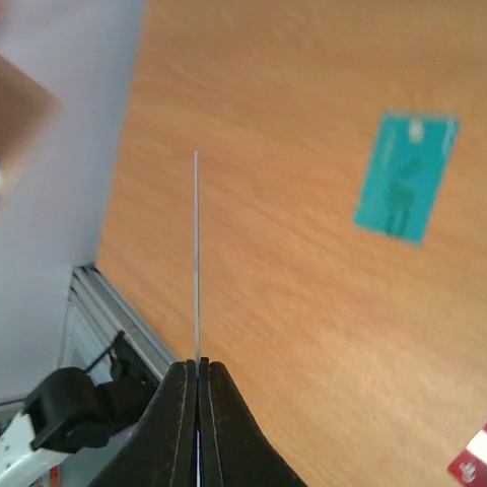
If the left half of the photo were blacked out, could you still see the blue card near x=413, y=149?
yes
If the blue card near x=413, y=149 swapped spots with whatever lies at the centre of the frame, would the blue card near x=413, y=149 head left or right?
left
